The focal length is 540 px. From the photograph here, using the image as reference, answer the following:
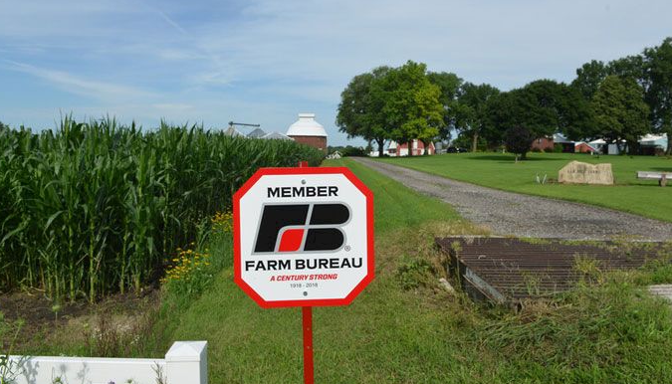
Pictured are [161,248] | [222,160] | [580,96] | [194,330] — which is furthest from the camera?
[580,96]

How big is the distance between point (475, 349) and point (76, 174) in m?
4.44

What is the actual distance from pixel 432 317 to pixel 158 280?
12.5ft

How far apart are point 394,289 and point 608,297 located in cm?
230

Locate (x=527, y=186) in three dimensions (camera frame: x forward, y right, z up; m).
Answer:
(22.43, 7.97, 0.23)

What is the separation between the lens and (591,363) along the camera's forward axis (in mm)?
3643

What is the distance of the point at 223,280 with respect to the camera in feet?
22.0

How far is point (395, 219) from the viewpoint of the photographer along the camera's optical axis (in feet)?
36.5

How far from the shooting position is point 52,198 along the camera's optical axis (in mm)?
5649

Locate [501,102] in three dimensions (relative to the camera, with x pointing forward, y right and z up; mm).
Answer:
(70007, 21492, 11583)

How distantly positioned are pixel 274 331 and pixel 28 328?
2.46m

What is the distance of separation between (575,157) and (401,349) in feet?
245

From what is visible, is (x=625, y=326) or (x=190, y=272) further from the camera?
(x=190, y=272)

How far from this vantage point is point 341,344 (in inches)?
176

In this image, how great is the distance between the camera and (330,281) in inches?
101

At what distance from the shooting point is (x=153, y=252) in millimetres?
6744

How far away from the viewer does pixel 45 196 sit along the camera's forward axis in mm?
5665

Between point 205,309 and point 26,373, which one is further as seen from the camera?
point 205,309

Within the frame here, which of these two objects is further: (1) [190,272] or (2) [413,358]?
(1) [190,272]

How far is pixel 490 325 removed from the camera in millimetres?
4268

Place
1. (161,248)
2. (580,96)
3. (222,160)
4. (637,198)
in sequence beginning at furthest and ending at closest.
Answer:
(580,96) → (637,198) → (222,160) → (161,248)

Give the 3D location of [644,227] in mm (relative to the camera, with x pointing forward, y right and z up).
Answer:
(10908, 6267, -718)

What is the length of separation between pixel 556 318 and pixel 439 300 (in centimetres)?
162
